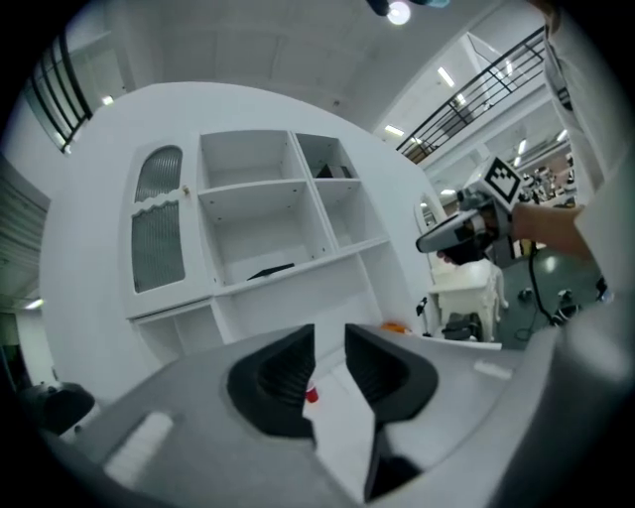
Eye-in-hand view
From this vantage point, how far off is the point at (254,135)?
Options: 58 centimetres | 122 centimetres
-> 58 centimetres
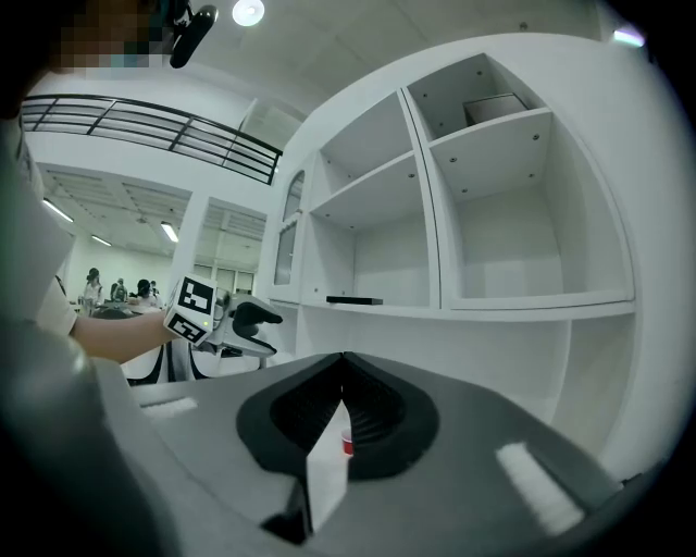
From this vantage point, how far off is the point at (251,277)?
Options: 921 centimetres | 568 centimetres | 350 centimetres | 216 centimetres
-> 568 centimetres
